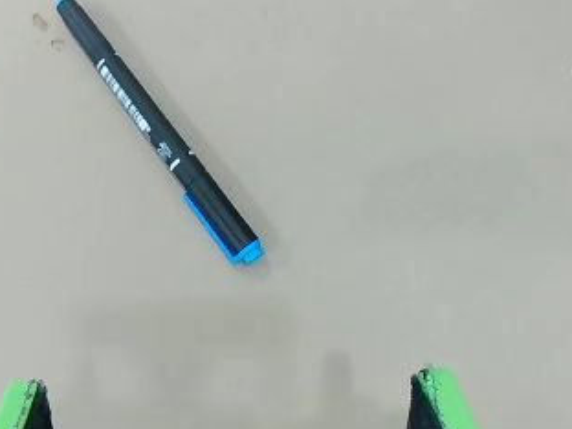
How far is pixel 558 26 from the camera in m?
0.250

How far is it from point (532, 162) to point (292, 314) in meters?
0.107

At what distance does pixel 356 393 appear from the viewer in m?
0.232

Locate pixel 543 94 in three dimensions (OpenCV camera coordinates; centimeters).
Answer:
(10.2, -4.6, 24.5)

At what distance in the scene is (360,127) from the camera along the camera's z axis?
0.245 metres

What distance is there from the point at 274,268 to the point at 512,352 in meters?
0.094

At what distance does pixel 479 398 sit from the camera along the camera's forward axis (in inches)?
9.06

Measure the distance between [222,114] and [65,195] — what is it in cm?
6.8

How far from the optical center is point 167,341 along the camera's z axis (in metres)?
0.235

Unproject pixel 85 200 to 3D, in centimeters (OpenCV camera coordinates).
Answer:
(-7.5, -0.5, 24.3)

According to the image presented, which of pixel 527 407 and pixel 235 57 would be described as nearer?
pixel 527 407

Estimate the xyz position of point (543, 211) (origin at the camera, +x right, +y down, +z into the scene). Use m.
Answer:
(0.098, -0.001, 0.239)

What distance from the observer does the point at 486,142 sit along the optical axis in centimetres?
24.3

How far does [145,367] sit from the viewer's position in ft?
0.767

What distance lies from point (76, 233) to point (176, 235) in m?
0.039

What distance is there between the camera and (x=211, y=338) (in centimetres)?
23.5

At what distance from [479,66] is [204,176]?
0.374ft

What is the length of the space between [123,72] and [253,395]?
0.129 meters

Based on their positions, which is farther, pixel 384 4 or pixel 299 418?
pixel 384 4

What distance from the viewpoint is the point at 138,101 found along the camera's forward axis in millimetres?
240
